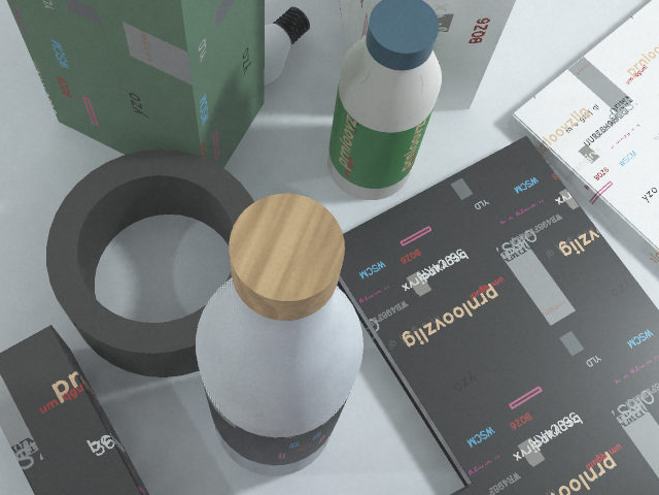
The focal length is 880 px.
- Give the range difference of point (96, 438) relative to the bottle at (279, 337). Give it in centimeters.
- 13cm
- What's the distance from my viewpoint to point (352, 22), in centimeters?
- 49cm
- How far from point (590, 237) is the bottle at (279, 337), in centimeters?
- 27cm
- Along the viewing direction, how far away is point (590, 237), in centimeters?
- 47cm
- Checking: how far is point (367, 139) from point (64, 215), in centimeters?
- 15cm
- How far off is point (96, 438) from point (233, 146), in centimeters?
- 18cm
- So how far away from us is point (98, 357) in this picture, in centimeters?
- 45cm
